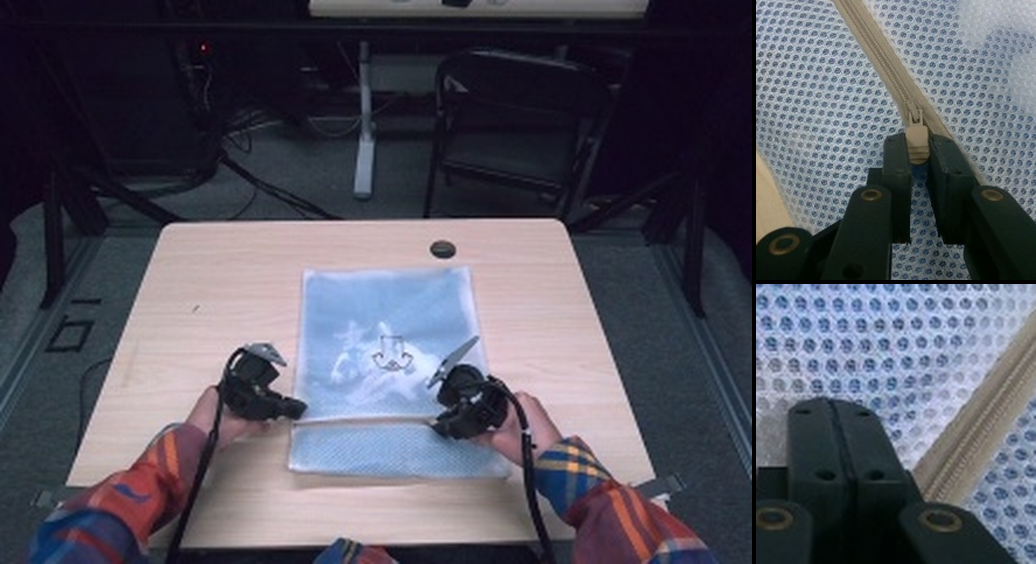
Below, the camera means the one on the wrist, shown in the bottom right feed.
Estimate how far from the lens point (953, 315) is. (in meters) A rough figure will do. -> 0.13 meters from the camera.
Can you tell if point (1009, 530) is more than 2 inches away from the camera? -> yes
